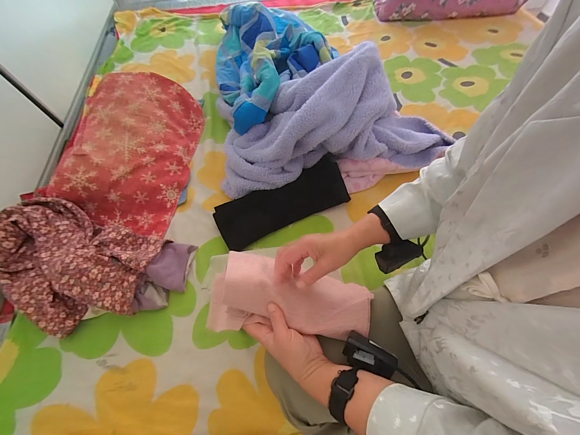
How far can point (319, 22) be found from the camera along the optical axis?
121.9 centimetres

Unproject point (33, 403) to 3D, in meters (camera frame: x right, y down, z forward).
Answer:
(-0.481, 0.350, 0.484)

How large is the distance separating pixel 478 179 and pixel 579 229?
0.076m

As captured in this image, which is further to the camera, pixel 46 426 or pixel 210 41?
pixel 210 41

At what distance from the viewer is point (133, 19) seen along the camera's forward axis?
125.2 centimetres

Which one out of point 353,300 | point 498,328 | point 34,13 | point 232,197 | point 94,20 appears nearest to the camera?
point 498,328

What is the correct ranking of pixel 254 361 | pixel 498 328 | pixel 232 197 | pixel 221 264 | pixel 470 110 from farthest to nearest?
pixel 470 110 → pixel 232 197 → pixel 221 264 → pixel 254 361 → pixel 498 328

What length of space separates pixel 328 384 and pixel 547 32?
396 millimetres

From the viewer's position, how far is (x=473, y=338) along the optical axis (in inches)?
9.36

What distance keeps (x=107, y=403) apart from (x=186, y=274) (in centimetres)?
26.6

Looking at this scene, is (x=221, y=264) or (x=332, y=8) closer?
(x=221, y=264)

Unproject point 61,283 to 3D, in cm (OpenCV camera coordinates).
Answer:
(-46.1, 13.3, 52.1)

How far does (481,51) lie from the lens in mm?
1078

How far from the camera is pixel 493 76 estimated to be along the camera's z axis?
983mm

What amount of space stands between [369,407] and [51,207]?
2.652 ft

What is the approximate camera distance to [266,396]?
49.3 centimetres

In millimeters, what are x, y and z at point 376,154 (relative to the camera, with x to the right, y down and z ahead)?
(229, -165, 681)

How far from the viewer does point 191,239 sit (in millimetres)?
652

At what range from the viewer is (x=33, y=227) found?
594 millimetres

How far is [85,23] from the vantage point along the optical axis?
1335 mm

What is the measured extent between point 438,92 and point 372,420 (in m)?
1.066

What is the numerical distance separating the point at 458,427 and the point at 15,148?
1.416 meters
